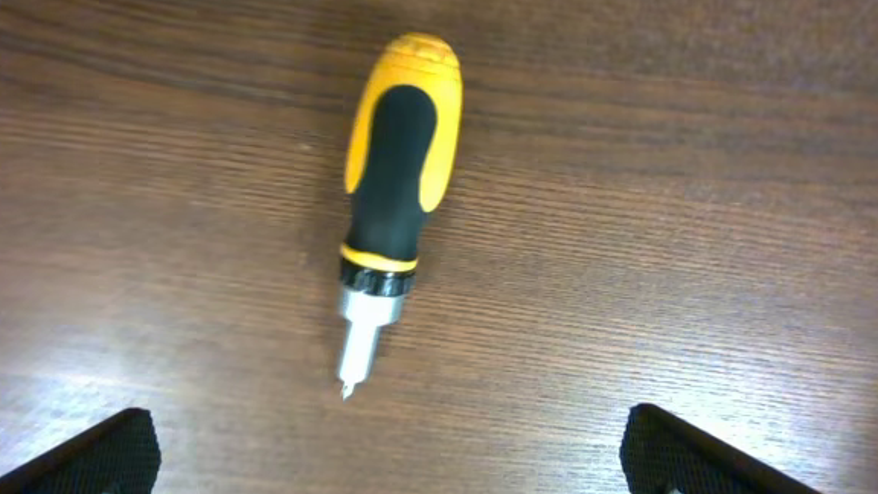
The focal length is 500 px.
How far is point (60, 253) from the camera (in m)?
0.171
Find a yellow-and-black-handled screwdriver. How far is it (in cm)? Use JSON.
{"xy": [407, 121], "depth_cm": 13.2}
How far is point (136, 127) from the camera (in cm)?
16.2
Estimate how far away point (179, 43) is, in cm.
15.6
